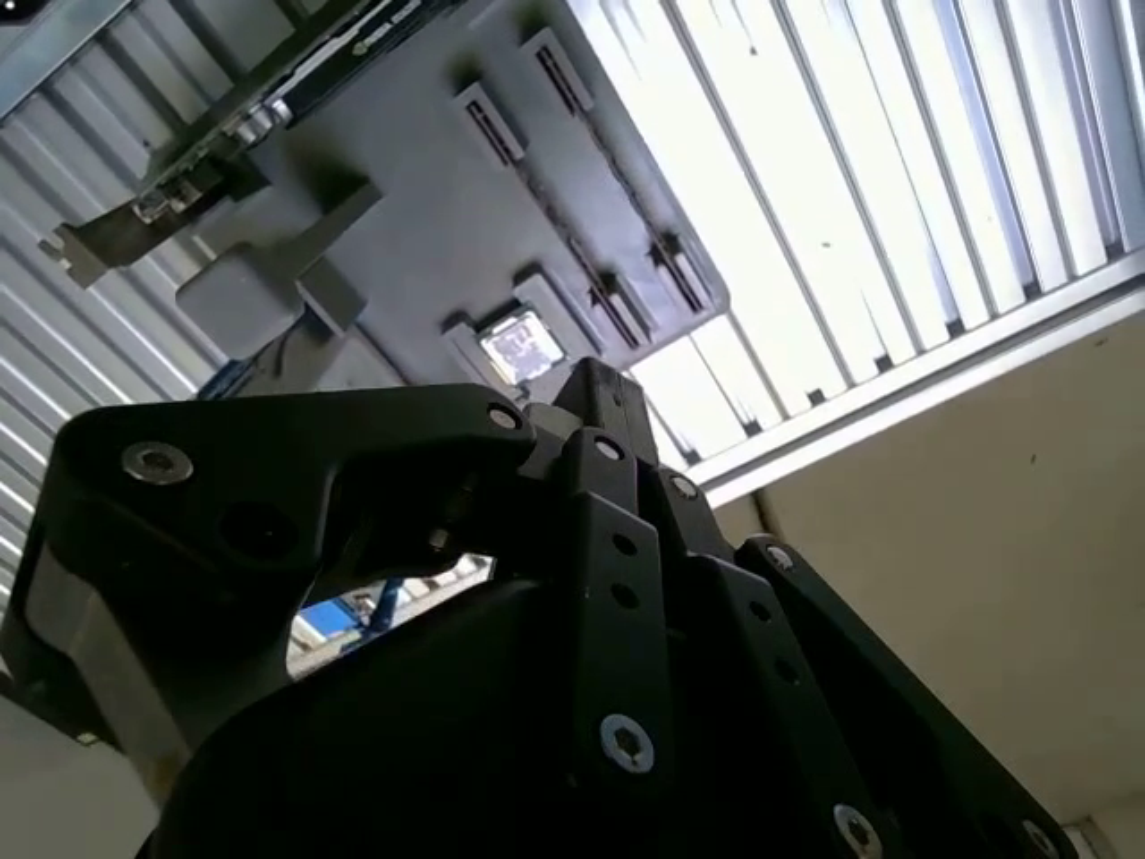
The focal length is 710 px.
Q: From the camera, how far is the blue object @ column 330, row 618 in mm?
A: Around 275 millimetres
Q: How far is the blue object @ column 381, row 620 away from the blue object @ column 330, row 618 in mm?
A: Around 21 millimetres
